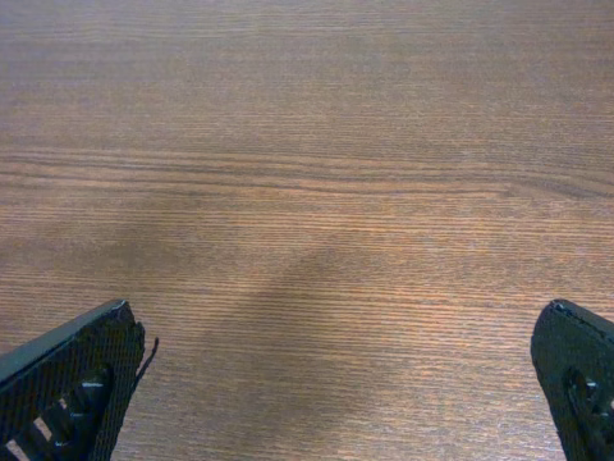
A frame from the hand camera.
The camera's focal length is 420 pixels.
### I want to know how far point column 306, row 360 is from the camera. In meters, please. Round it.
0.21 meters.

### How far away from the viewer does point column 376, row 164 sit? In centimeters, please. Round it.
27 centimeters.

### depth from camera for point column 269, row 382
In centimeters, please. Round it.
21 centimeters.

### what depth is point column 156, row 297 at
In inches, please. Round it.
9 inches.

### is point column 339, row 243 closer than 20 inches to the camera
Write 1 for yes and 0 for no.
1

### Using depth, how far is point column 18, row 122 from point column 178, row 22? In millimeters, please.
161 millimeters.

